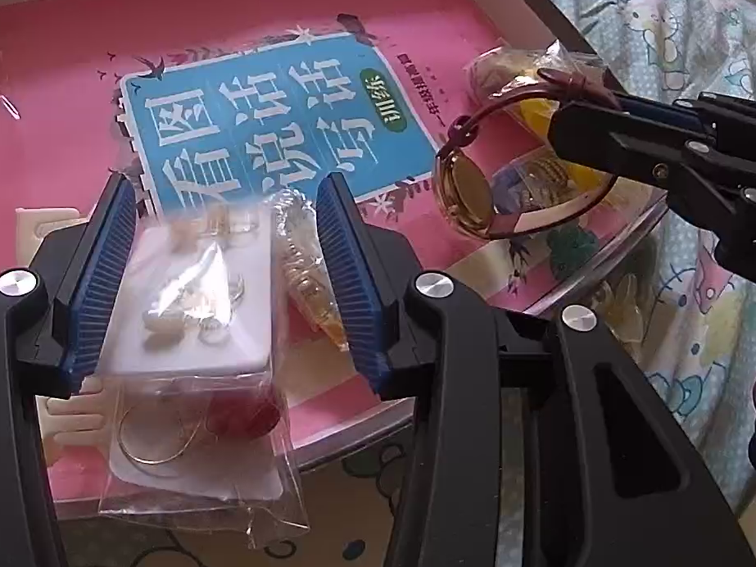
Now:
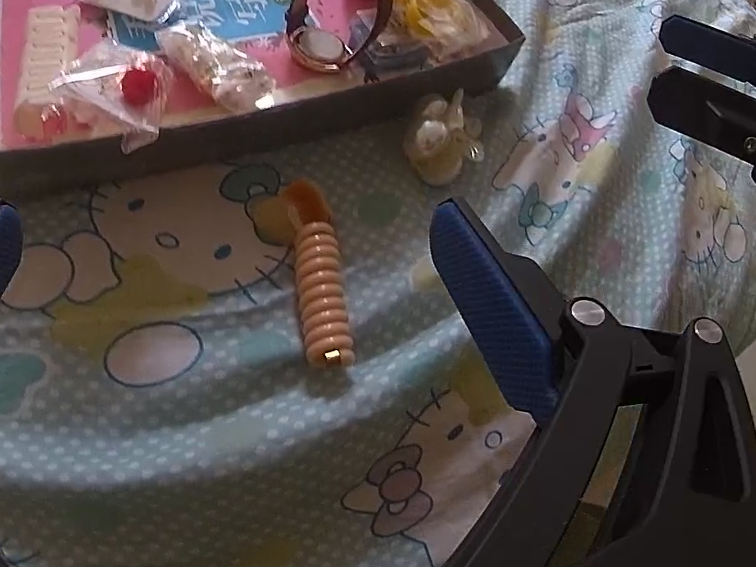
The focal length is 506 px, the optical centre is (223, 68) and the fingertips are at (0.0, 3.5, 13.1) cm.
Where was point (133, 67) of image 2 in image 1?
[233, 381]
